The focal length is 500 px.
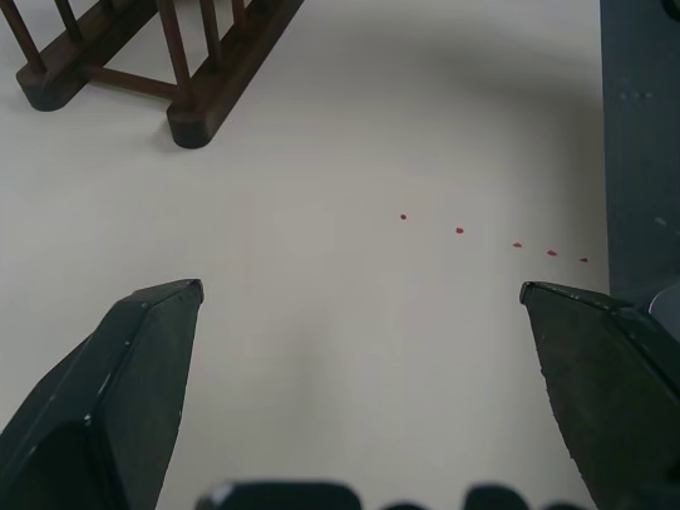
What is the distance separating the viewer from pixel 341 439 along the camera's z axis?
0.566 ft

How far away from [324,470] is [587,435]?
105 mm

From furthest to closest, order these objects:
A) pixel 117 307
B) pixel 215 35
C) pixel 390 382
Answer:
pixel 215 35 > pixel 390 382 > pixel 117 307

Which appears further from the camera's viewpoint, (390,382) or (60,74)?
(60,74)

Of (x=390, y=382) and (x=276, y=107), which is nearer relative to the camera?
(x=390, y=382)

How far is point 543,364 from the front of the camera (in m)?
0.098

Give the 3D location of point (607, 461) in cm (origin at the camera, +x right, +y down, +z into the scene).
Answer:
(4.1, 3.2, 7.6)

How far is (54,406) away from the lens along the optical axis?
5.9 cm

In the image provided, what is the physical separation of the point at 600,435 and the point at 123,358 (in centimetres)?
7.2

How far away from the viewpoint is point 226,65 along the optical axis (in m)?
0.276

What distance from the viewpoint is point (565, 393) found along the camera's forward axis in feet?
0.293

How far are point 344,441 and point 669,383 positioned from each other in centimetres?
12.4

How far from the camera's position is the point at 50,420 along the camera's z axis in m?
0.058

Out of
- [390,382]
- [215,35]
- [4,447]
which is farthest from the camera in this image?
[215,35]

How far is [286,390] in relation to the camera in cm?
18.1

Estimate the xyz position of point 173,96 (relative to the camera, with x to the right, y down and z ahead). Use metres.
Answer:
(-0.092, -0.088, 0.269)

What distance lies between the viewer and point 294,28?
1.067 feet

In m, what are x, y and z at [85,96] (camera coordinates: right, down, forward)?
(-0.146, -0.091, 0.278)

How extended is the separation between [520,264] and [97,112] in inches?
9.29

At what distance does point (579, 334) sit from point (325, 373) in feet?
0.377

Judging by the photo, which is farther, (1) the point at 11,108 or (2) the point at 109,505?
(1) the point at 11,108

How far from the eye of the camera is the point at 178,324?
0.087 m

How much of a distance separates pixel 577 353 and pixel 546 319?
13 millimetres
